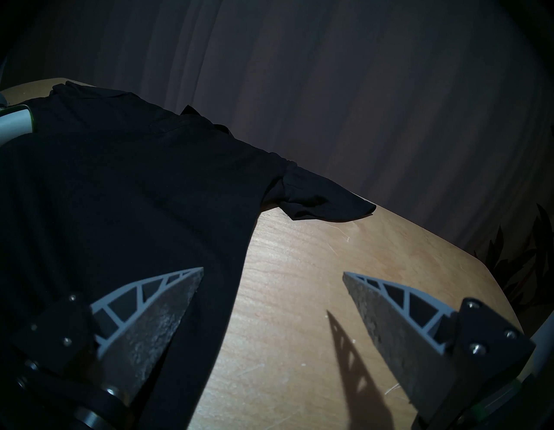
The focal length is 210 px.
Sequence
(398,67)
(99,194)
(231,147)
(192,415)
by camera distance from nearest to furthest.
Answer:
(192,415) < (99,194) < (231,147) < (398,67)

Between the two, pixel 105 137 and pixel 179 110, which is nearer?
pixel 105 137

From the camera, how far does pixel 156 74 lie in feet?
3.093

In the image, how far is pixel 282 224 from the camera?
0.209m

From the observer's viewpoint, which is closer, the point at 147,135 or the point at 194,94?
the point at 147,135

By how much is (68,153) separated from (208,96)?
929mm

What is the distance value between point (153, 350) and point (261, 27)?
1098mm

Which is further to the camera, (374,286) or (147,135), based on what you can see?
(147,135)

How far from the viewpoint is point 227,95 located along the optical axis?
3.065 ft

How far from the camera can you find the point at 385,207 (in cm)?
93.5

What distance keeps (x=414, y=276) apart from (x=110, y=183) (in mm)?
309

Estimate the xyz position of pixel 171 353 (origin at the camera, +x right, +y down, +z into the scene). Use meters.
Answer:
(-0.045, 0.061, 0.083)

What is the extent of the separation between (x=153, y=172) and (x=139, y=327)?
16.0cm

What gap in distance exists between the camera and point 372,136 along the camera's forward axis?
0.856 m

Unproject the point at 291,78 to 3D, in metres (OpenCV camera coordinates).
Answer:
(0.077, -0.578, 0.855)

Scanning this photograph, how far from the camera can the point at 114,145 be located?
0.672 ft

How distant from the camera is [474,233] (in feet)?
2.697

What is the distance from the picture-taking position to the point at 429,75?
675 mm

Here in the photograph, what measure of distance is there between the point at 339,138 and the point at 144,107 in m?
0.776

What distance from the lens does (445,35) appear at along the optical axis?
58.4 centimetres

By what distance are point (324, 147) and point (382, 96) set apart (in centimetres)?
31.0

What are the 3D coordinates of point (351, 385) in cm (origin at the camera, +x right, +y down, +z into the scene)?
(4.2, 9.3, 10.0)

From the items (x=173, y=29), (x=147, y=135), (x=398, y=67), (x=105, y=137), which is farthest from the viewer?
(x=173, y=29)
